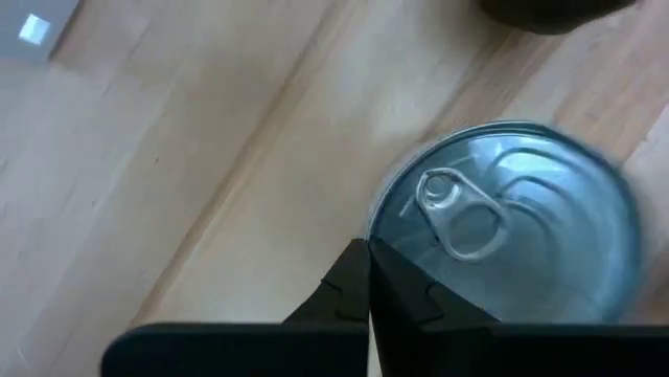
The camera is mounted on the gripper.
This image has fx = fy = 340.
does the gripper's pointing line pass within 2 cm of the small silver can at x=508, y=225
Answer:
no
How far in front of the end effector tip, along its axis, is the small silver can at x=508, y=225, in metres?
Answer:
0.007 m
